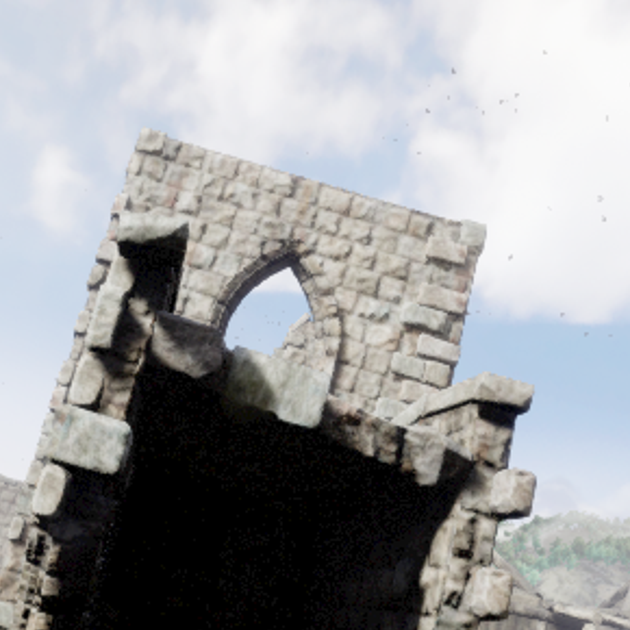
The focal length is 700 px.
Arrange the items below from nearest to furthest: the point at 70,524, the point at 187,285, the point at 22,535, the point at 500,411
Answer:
1. the point at 70,524
2. the point at 500,411
3. the point at 22,535
4. the point at 187,285

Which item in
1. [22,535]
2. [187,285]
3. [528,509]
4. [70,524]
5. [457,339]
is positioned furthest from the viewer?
[457,339]

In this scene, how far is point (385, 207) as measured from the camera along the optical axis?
1265 centimetres

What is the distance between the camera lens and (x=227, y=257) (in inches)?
457

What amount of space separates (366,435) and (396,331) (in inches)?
242

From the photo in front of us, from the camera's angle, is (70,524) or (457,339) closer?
(70,524)

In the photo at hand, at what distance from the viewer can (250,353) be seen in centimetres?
529

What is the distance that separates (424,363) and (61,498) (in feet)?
27.4

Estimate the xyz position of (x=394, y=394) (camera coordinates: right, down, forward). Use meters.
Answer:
(1.21, 1.33, 11.49)

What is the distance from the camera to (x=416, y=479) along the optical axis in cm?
607

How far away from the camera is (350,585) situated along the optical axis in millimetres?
7796

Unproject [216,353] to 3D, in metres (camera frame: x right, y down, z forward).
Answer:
(-0.72, 0.29, 5.05)

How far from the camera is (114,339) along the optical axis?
15.1 feet

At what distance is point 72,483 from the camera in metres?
4.33

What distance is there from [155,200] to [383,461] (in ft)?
23.8

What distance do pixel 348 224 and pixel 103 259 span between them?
4.11 metres

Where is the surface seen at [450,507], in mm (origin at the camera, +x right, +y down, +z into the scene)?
(1143, 1677, 6103)

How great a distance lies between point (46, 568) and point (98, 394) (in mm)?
1280

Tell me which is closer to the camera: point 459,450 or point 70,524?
point 70,524

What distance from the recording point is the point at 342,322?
11704mm

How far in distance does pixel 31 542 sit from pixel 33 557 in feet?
0.41

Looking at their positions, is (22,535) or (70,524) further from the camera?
(22,535)

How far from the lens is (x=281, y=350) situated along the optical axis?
17539 mm
